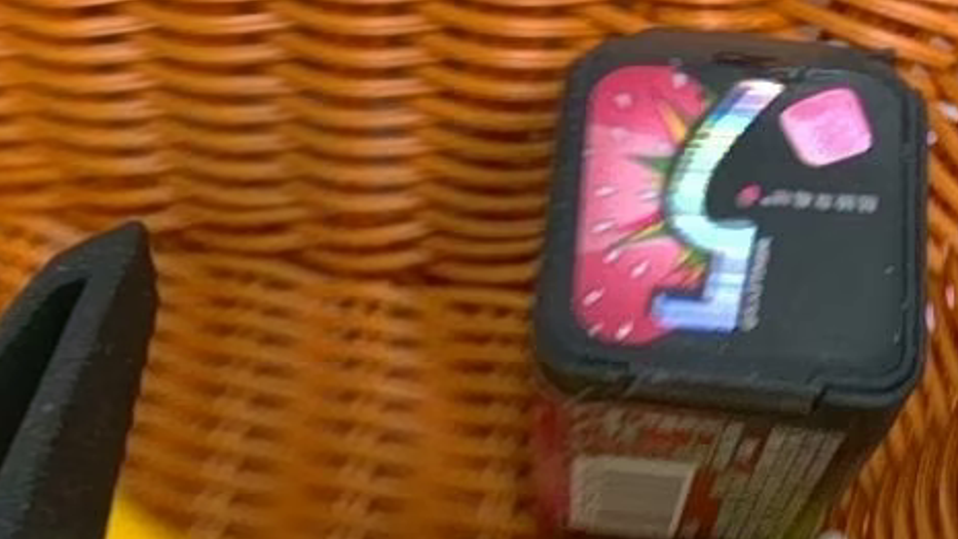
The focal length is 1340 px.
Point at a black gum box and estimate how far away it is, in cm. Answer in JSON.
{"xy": [732, 268], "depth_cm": 15.6}
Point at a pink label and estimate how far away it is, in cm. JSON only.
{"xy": [825, 120], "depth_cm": 16.4}
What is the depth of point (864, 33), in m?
0.20
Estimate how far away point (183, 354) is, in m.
0.24
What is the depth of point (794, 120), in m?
0.16
